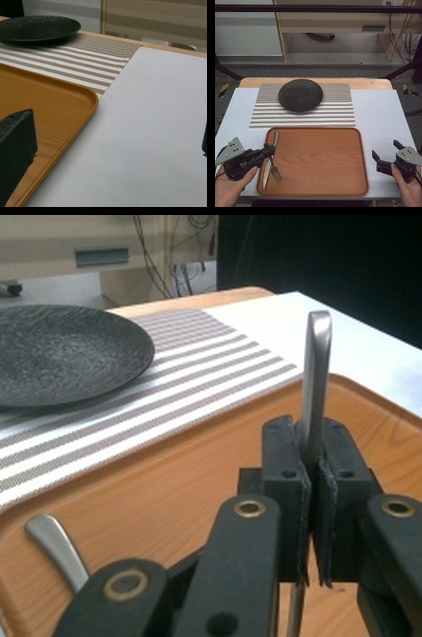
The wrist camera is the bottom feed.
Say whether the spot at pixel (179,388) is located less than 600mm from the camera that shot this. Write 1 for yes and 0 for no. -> 1
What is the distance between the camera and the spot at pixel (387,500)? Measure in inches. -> 2.7in.
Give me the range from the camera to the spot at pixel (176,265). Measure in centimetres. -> 174.6cm.
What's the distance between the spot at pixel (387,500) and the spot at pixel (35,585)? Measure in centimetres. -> 22.1cm.
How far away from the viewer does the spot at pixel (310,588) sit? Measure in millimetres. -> 232mm.
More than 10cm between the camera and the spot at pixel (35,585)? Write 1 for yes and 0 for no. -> 1
